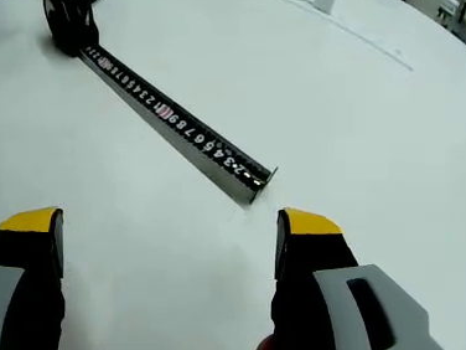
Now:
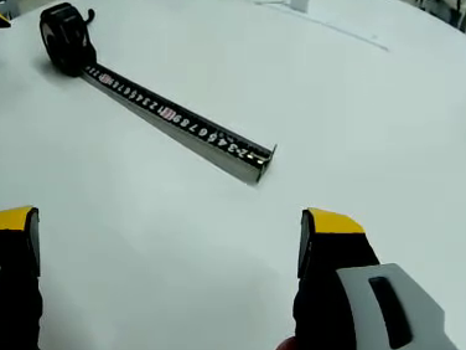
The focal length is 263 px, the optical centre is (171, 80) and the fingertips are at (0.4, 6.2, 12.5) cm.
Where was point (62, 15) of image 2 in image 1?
out of view
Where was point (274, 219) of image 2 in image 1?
[262, 247]
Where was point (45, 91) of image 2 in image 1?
[42, 68]
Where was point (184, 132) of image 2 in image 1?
[178, 135]
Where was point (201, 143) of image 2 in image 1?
[195, 151]
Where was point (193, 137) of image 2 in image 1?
[188, 143]
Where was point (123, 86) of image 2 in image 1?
[121, 73]
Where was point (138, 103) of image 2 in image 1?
[134, 95]
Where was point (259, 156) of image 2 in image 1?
[257, 177]
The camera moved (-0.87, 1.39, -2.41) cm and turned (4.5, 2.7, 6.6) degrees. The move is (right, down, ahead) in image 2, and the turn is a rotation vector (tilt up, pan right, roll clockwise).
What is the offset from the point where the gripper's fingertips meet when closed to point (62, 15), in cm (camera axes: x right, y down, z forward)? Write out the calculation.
In image 1: out of view, so can't triangulate
Depth ≈ 29.6 cm
Right of the camera ≈ -13.4 cm
Down from the camera ≈ -8.0 cm
Offset = (right, down, depth) - fingertips = (-13.4, -8.0, 29.6) - (0.4, 6.2, 12.5) = (-13.8, -14.2, 17.1) cm
Is that point where the fingertips would close? no
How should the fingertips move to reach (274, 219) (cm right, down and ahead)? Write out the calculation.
In image 1: (262, 247)
Lens distortion: too large to triangulate
Depth ≈ 15.9 cm
Right of the camera ≈ 7.4 cm
Down from the camera ≈ 9.9 cm
Offset = (right, down, depth) - fingertips = (7.4, 9.9, 15.9) - (0.4, 6.2, 12.5) = (7.0, 3.7, 3.4) cm
Is that point where the fingertips would close? no
